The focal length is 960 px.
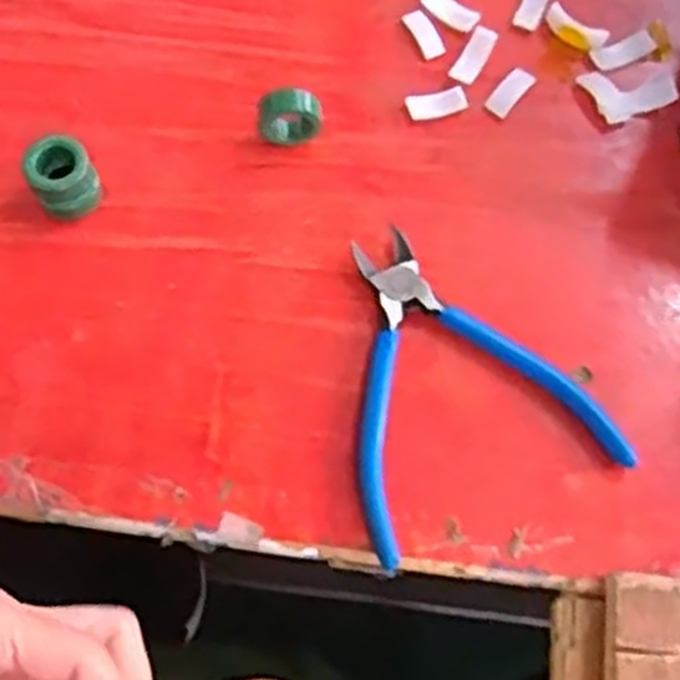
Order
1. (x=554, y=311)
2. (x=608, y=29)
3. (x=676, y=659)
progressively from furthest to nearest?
(x=608, y=29), (x=554, y=311), (x=676, y=659)

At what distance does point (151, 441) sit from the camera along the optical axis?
42.2 centimetres

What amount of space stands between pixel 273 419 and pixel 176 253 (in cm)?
9.5

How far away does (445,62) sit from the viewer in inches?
20.05

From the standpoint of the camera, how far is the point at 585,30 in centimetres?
51.4

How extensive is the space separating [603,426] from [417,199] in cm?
13.8

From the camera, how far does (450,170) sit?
484 millimetres

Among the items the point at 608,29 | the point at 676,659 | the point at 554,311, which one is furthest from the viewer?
the point at 608,29

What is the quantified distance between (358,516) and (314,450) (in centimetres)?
3.5

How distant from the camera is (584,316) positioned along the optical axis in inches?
18.09

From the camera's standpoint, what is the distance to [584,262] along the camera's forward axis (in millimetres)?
471

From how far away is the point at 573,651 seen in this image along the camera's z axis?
1.339 feet

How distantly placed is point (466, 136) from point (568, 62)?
0.231ft

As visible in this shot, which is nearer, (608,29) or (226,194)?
(226,194)

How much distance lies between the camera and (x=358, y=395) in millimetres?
436

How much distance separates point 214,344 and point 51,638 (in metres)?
0.16

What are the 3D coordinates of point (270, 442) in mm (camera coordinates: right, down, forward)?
(-31, 46, 427)

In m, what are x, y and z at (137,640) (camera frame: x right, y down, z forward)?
(-0.077, 0.114, 0.357)

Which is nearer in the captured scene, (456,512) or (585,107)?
(456,512)

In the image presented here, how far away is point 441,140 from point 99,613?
0.28 meters

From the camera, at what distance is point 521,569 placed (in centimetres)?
41.4

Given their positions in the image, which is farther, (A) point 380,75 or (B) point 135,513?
(A) point 380,75

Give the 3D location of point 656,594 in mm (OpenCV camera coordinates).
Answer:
(127, 103, 399)
